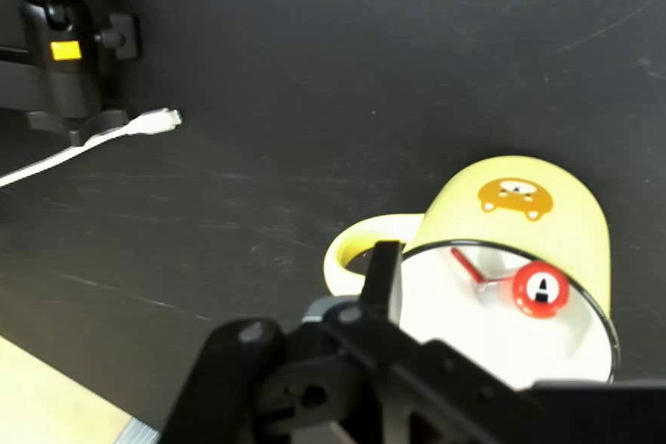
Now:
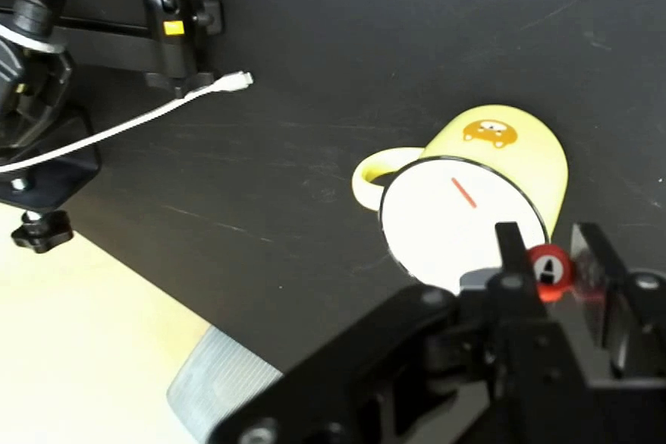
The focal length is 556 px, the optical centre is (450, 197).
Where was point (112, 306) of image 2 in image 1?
[6, 391]
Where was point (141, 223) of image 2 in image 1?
[37, 297]
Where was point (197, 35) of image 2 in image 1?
[102, 60]
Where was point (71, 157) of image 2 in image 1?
out of view
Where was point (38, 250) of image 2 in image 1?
out of view
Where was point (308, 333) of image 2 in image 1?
hidden
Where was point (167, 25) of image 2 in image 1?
[55, 47]
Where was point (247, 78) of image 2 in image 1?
[174, 117]
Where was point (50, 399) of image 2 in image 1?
out of view
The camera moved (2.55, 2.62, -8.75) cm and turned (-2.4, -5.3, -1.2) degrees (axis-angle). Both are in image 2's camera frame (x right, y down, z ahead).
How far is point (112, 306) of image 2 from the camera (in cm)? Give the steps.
Same point in image 1: (6, 391)
Lens distortion: small
Without the rotation = (6, 391) rotated by (2.4, 5.3, 1.2) degrees = (86, 346)
Shift in y = 346 - 306 = 40 px
Pixels from centre = 346 - 197 = 149 px
Depth = (focal length · move down - pixels from centre · move ahead) / shift = (556 · 2.62 - 149 · (-8.75)) / 40 = (1456.72 - (-1303.75)) / 40 = 2760.47 / 40 = 69.0 cm
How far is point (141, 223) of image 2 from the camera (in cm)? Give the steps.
Same point in image 1: (37, 297)
Lens distortion: small
Without the rotation = (37, 297) rotated by (2.4, 5.3, 1.2) degrees = (112, 260)
Shift in y = 260 - 223 = 37 px
Pixels from centre = 260 - 197 = 63 px
Depth = (focal length · move down - pixels from centre · move ahead) / shift = (556 · 2.62 - 63 · (-8.75)) / 37 = (1456.72 - (-551.25)) / 37 = 2007.97 / 37 = 54.3 cm
